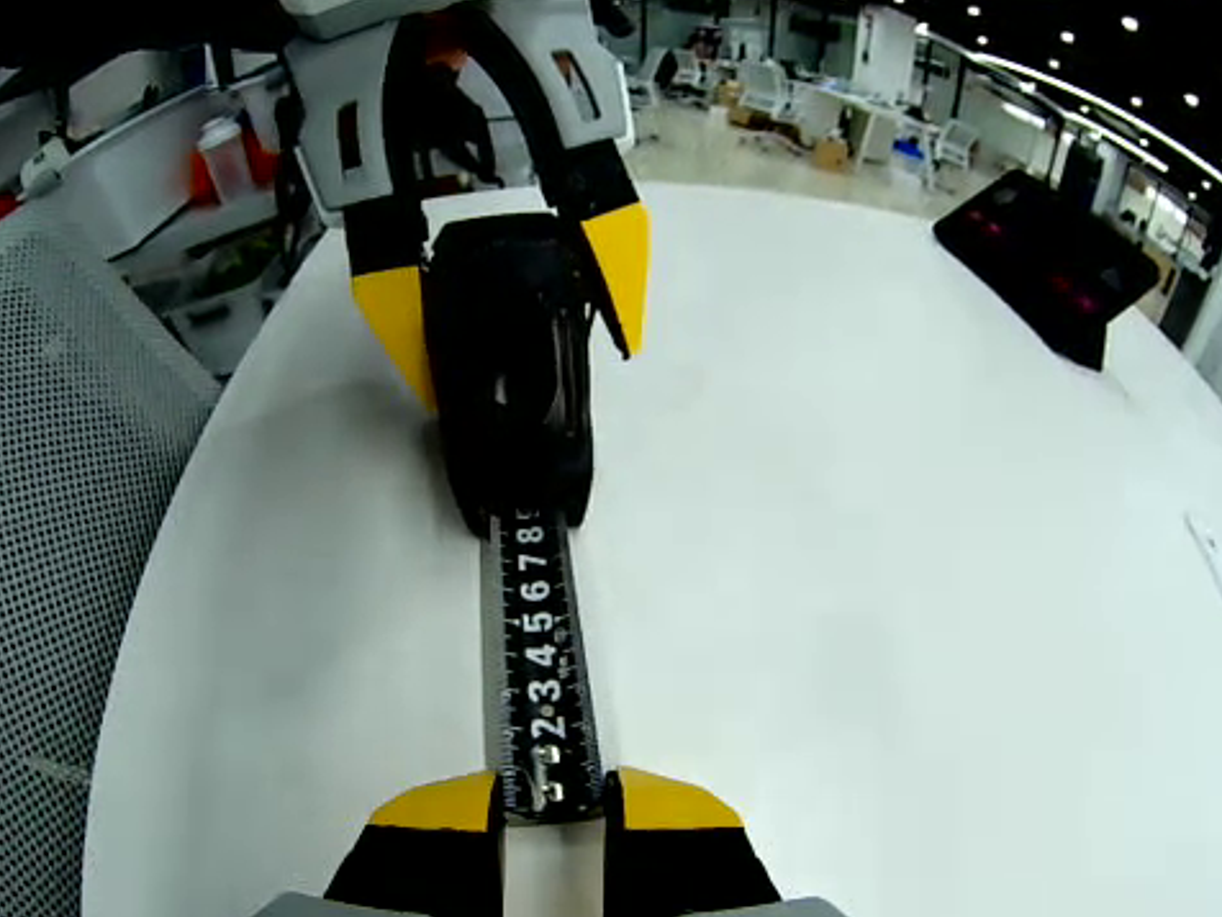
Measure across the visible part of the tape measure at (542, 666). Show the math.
Actual span ≈ 2.5 cm
Edge pixels: (489, 675), (582, 660)
Span in pixels = √((582 - 489)² + (675 - 660)²) = 94 px
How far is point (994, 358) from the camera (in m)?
0.25
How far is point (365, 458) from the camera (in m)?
0.21
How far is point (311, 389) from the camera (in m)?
0.24
